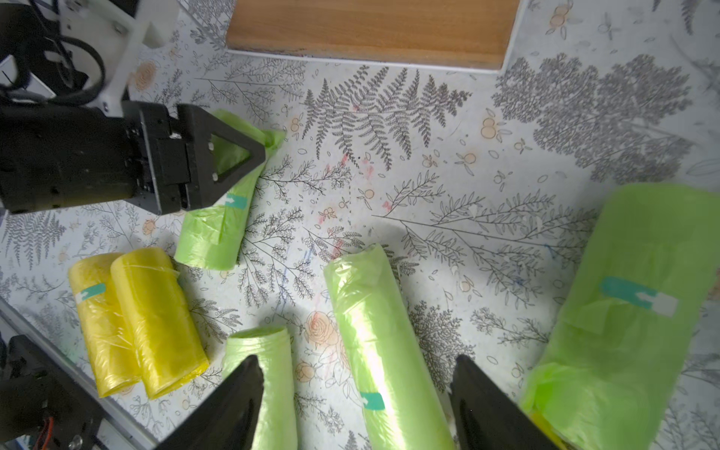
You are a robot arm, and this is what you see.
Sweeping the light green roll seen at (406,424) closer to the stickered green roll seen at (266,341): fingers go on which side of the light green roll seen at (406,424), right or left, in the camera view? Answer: right
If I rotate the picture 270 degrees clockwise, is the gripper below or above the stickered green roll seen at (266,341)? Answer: above
